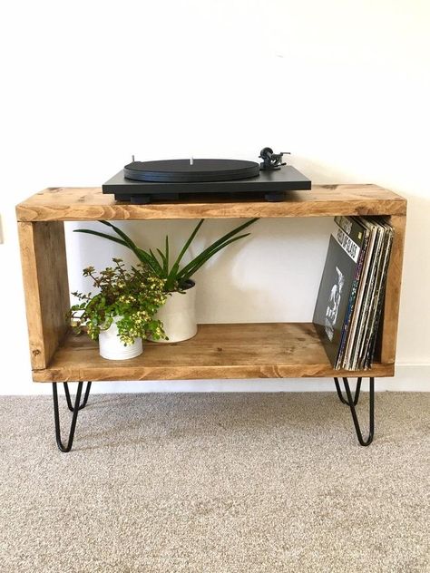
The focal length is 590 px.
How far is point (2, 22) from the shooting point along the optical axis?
1.36 meters

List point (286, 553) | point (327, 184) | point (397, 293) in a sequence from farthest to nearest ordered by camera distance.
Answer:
point (327, 184), point (397, 293), point (286, 553)

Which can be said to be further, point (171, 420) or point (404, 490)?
point (171, 420)

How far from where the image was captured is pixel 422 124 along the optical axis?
1.42 metres

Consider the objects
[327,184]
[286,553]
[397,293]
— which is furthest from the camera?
[327,184]

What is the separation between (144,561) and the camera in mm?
1001

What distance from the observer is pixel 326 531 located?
41.9 inches

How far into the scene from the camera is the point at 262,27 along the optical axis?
136 centimetres

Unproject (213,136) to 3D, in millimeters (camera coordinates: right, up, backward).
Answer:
(-3, 358, -1420)

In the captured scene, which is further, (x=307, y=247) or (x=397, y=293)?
(x=307, y=247)

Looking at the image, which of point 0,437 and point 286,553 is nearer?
point 286,553

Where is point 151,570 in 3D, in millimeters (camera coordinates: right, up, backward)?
(-104, -469, -982)

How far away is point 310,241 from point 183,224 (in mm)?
323

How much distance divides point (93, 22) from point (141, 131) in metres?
0.26

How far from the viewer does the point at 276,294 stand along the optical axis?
1.54 metres

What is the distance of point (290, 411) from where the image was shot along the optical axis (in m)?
1.50

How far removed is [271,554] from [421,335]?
2.59ft

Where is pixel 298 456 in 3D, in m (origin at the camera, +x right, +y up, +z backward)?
(0.18, -0.37, -1.30)

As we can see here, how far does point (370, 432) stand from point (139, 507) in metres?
0.54

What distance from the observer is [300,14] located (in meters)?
1.35

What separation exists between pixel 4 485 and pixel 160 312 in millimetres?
485

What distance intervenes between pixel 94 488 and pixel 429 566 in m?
0.64

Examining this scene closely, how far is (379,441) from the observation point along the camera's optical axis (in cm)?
136
